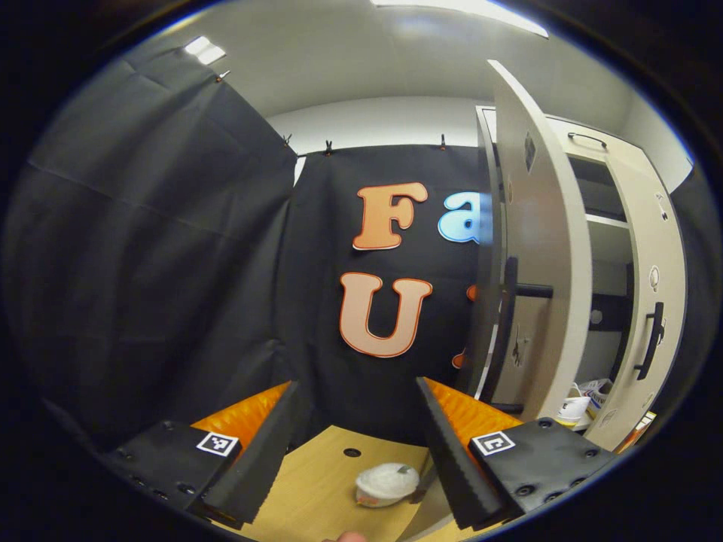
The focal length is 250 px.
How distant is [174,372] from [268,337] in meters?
0.401

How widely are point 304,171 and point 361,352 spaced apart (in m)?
0.973

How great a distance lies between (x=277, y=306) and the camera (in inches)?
33.58

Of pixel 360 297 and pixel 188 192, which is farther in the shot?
pixel 360 297

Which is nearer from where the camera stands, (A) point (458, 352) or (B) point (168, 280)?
(B) point (168, 280)

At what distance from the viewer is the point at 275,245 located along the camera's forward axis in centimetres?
87.1

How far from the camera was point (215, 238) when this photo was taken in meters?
0.599

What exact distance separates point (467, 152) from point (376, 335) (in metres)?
0.978

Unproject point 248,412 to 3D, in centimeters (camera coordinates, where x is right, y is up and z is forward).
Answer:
(-5.7, -8.1, 9.2)

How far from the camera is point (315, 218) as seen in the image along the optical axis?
0.980 meters

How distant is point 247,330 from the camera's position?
725 mm

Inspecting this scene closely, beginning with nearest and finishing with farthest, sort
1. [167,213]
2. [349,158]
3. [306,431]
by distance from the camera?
[167,213] < [306,431] < [349,158]

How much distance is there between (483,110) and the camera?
43.1 centimetres

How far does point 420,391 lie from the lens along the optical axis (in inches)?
5.06

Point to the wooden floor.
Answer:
(320,488)

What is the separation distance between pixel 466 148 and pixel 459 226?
487mm

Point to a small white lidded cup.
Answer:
(386,484)

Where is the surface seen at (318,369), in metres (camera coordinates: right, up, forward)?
(-0.171, -0.453, 0.894)

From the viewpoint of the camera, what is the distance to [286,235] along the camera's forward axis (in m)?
0.925
